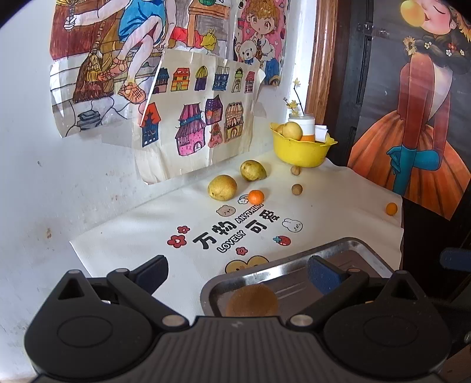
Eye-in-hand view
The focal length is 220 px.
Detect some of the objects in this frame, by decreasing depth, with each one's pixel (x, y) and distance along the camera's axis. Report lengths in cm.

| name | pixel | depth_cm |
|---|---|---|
| yellow plastic basket | [302, 154] | 60.4 |
| white jar | [306, 122] | 58.8 |
| yellow pear | [292, 130] | 56.6 |
| colorful house drawing | [234, 121] | 53.9 |
| colorful house drawing | [250, 79] | 51.4 |
| colorful house drawing | [237, 86] | 49.1 |
| small orange fruit | [391, 208] | 47.3 |
| cartoon wall poster | [259, 38] | 46.9 |
| colorful house drawing | [214, 108] | 45.6 |
| cartoon wall poster | [204, 118] | 45.4 |
| small orange fruit | [255, 197] | 45.3 |
| colorful house drawing | [190, 138] | 45.0 |
| colorful house drawing | [222, 73] | 43.5 |
| colorful house drawing | [202, 74] | 38.8 |
| colorful house drawing | [149, 124] | 36.0 |
| colorful house drawing | [181, 78] | 35.6 |
| colorful house drawing | [162, 77] | 32.2 |
| round brown bread | [257, 300] | 22.3 |

